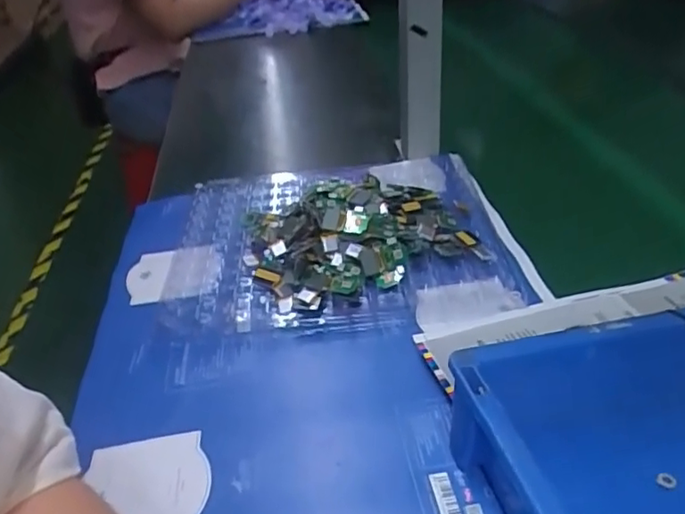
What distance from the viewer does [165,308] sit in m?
0.50

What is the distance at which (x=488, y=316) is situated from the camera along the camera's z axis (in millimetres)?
452

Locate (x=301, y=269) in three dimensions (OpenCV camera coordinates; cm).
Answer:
(-3.5, 1.1, 50.3)

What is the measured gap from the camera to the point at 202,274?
0.51m

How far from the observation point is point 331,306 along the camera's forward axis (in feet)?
1.57

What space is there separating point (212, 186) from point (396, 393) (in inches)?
14.49

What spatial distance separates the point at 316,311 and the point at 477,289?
13.5 cm

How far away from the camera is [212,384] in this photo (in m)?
0.43

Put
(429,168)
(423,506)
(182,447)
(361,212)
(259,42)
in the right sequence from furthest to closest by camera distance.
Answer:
(259,42) > (429,168) > (361,212) > (182,447) > (423,506)

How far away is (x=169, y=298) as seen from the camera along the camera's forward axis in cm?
50.8

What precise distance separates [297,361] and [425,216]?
197mm

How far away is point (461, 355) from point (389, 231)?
20.1 centimetres

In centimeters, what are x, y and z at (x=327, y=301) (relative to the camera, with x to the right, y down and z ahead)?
(-1.2, 3.5, 47.6)

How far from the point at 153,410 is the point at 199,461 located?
3.81 inches

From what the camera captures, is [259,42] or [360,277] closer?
[360,277]

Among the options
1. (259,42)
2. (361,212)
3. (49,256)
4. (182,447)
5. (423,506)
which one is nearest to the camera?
(423,506)

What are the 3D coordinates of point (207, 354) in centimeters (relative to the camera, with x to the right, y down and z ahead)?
(-10.3, 7.4, 45.3)

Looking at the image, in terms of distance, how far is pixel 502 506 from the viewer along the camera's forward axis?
0.33 meters

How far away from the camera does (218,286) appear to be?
51.1 centimetres

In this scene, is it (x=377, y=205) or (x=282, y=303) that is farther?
(x=377, y=205)

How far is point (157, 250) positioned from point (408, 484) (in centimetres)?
35.1

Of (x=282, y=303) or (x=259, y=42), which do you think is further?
(x=259, y=42)

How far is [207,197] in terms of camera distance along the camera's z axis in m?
0.65
